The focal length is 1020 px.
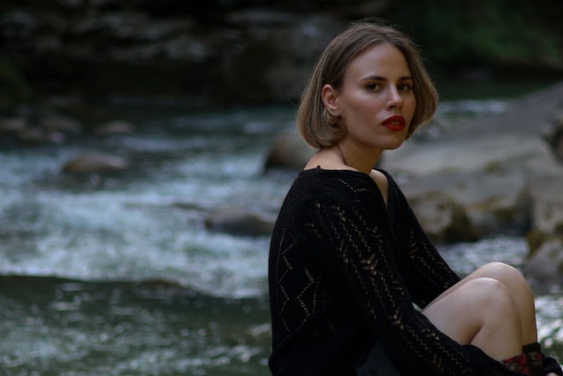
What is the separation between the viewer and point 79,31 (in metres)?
17.3

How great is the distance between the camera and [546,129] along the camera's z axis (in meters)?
9.11

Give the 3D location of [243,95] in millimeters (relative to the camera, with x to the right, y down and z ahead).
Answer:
(-652, -1592, 17492)

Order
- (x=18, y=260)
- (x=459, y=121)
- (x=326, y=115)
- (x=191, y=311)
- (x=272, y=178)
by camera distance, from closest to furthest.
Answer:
(x=326, y=115), (x=191, y=311), (x=18, y=260), (x=272, y=178), (x=459, y=121)

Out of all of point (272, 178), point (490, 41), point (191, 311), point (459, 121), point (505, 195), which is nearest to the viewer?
point (191, 311)

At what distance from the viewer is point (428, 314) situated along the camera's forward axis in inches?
92.9

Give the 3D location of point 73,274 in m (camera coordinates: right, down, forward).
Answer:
(-1.25, 0.52, 6.13)

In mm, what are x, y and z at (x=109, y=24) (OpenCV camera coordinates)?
(-2935, -2784, 17381)

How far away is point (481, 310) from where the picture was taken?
7.58 ft

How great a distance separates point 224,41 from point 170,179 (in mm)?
8237

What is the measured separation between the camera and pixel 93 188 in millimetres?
9157

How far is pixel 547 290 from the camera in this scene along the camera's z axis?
5515mm

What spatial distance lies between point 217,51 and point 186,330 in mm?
12903

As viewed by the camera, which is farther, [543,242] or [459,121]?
[459,121]

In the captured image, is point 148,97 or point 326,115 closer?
point 326,115

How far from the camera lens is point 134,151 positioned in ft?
37.6

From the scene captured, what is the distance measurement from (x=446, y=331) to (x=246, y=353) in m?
2.39

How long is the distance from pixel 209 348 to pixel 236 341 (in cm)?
16

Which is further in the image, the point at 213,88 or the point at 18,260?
the point at 213,88

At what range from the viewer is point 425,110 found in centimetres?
253

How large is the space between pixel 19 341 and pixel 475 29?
22.0m

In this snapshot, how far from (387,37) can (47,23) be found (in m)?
15.7

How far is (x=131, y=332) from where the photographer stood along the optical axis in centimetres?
494
